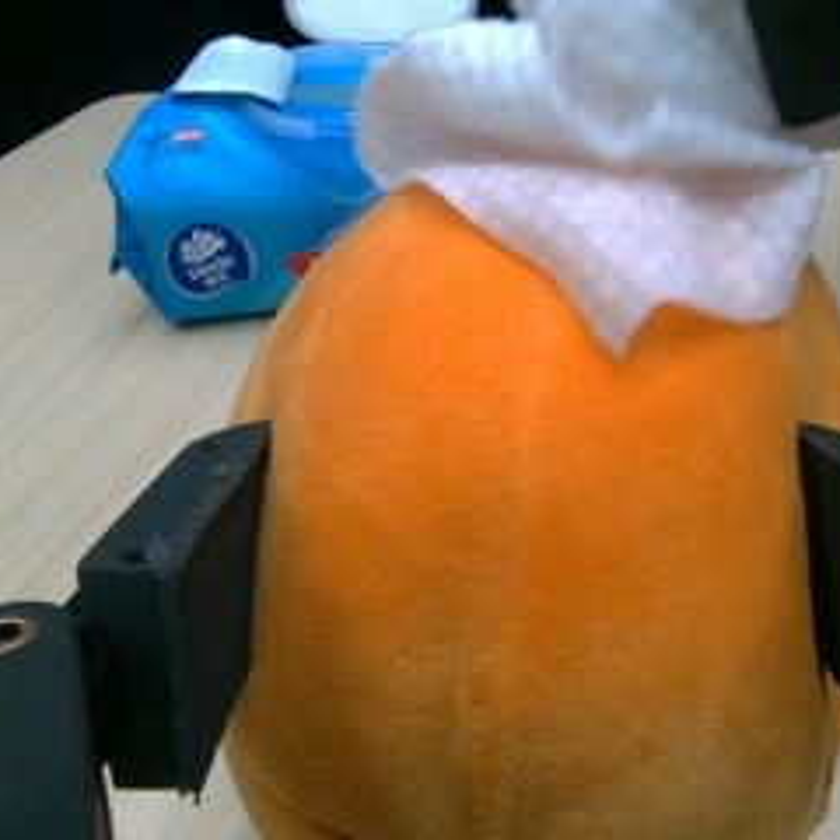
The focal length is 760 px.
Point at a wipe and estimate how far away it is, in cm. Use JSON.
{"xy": [579, 117], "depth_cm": 10.3}
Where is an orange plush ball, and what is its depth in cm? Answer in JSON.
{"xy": [537, 673], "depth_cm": 7.1}
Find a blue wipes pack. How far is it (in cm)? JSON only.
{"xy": [239, 183], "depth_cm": 27.4}
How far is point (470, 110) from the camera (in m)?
0.107
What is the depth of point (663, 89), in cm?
10.1
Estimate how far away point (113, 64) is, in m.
1.234
